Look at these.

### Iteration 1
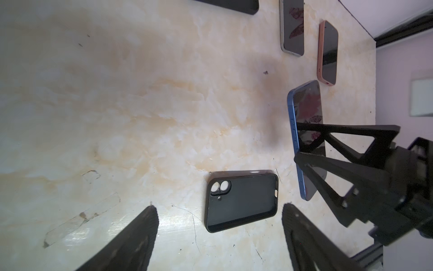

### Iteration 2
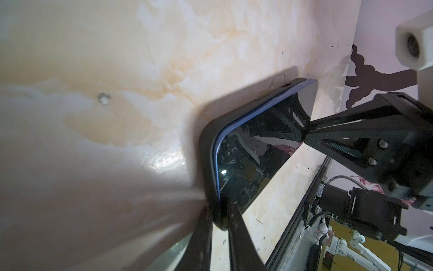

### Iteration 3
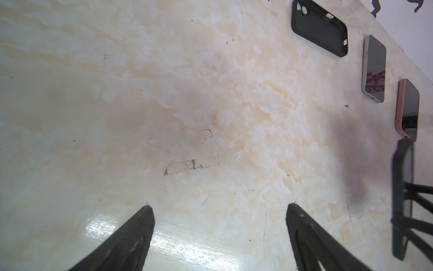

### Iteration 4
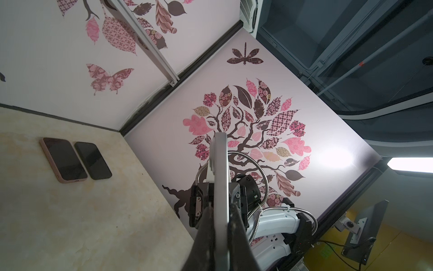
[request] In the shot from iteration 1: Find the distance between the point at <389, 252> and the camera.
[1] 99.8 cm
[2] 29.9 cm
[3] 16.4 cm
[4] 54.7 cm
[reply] 4
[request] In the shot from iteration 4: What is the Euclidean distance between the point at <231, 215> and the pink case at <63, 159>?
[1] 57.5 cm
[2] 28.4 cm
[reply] 1

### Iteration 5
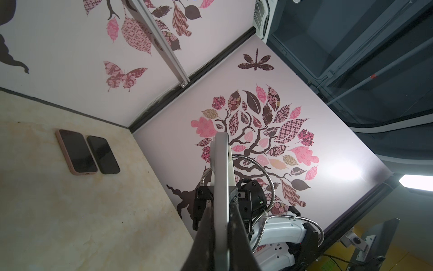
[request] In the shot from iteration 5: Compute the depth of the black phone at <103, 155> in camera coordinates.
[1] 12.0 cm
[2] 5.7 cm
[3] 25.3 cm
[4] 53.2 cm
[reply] 4

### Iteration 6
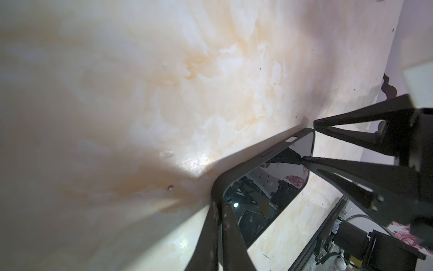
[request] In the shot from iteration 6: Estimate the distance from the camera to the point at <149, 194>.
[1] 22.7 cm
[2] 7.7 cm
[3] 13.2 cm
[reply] 2
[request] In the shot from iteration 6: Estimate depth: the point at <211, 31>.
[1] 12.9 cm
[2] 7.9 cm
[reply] 2
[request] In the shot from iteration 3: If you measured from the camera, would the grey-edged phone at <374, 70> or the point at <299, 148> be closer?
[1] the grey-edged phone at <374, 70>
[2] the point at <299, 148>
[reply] 2
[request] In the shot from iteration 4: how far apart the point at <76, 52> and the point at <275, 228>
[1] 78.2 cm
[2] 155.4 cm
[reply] 1
